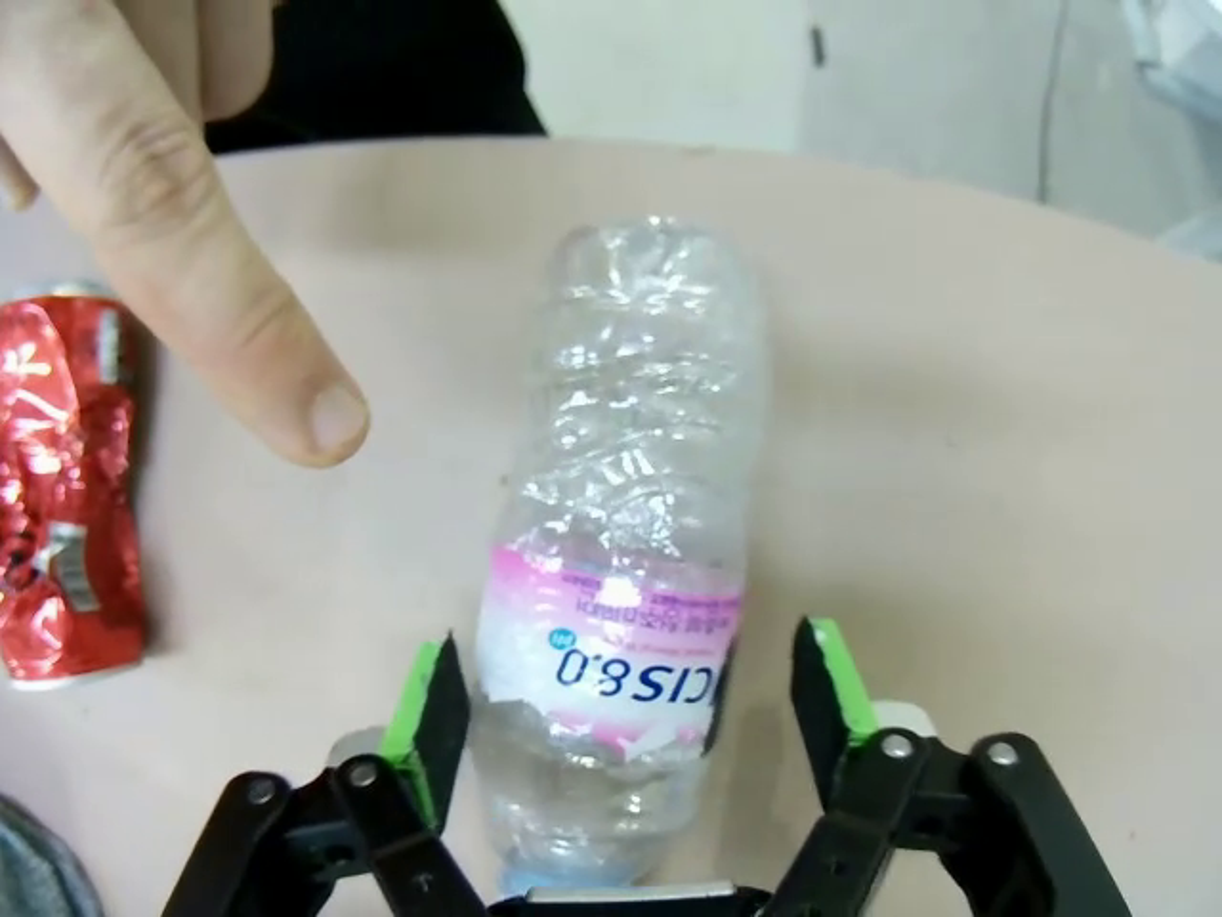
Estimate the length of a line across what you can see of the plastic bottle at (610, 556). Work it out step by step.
Actual size ~ 5.1 cm
Edges: (495, 535), (743, 582)
Size in pixels = sqrt((743 - 495)**2 + (582 - 535)**2) = 252 px
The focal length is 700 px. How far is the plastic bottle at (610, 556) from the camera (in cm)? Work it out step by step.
Depth = focal length * actual size / size in pixels = 700 * 5.1 / 252 = 14.2 cm
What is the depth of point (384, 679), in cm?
18.5
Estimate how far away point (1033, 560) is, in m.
0.161
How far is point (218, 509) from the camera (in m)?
0.193
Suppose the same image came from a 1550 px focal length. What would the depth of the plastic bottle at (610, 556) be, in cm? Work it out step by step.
Depth = focal length * actual size / size in pixels = 1550 * 5.1 / 252 = 31.4 cm
